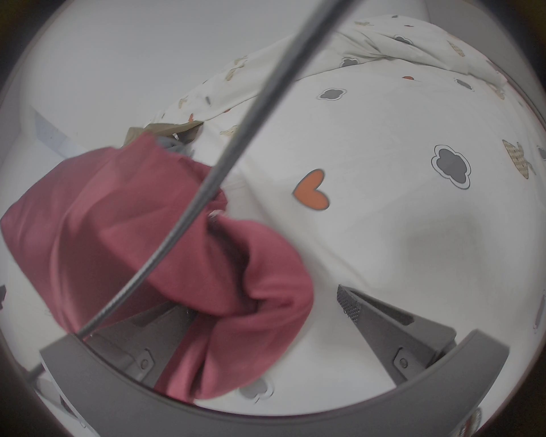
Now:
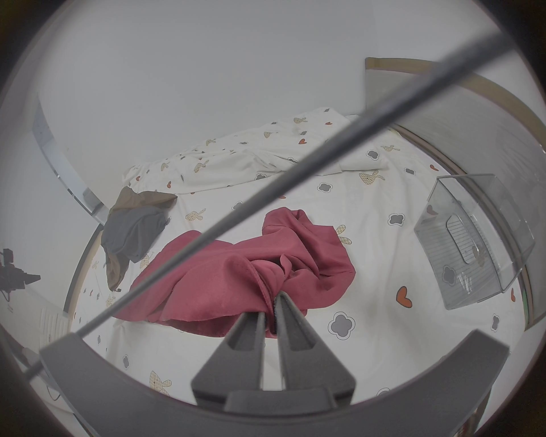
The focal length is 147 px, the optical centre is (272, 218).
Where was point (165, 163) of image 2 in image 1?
[183, 98]
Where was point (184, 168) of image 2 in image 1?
[209, 88]
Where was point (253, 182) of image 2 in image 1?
[338, 70]
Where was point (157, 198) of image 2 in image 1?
[171, 127]
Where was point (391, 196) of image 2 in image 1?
out of view
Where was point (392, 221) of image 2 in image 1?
out of view
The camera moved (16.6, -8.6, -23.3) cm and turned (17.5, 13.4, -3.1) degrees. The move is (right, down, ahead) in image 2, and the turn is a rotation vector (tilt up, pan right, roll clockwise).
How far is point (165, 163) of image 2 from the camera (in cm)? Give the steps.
In image 1: (183, 98)
Lens distortion: too large to triangulate
Depth by eye ≈ 82.0 cm
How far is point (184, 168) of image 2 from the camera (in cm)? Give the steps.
In image 1: (209, 88)
Lens distortion: too large to triangulate
Depth by eye ≈ 69.9 cm
